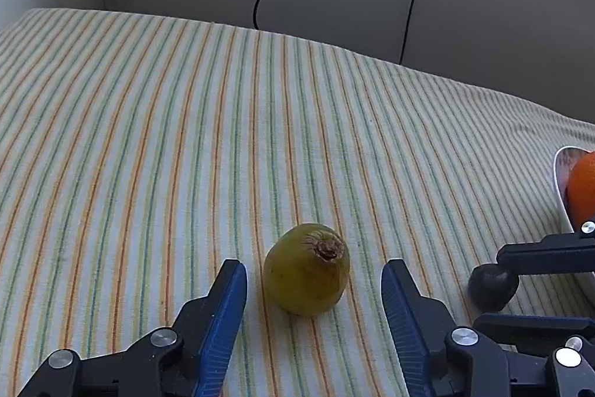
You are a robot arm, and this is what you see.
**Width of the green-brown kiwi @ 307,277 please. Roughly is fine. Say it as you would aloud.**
Twenty-nine millimetres.

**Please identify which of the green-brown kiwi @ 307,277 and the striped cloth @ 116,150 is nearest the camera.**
The green-brown kiwi.

